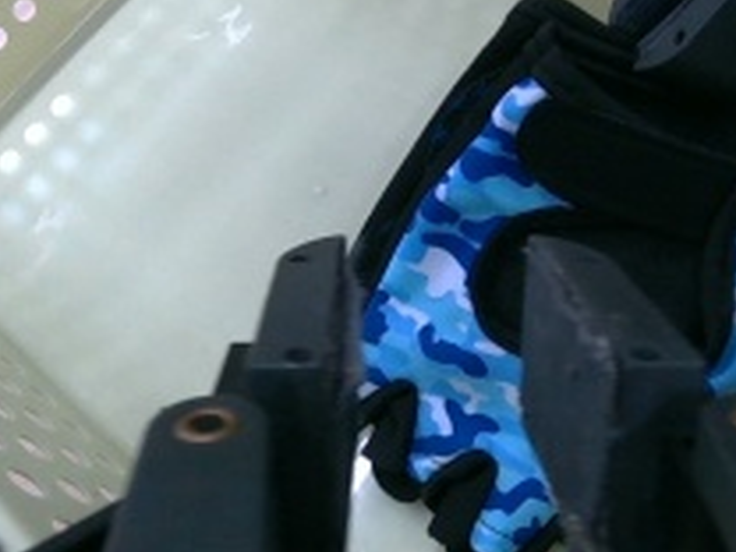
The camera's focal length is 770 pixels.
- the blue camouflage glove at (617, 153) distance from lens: 163 millimetres.
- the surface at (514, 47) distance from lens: 167 millimetres.
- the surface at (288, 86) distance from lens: 263 millimetres.
